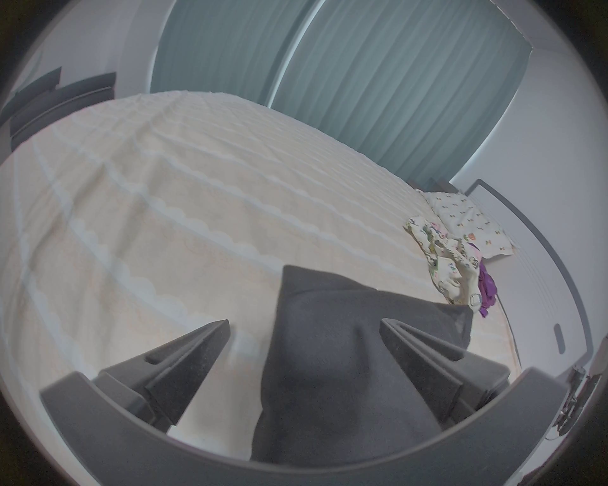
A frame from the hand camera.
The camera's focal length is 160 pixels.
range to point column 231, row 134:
0.33 m
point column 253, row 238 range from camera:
0.17 m
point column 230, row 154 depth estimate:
0.26 m
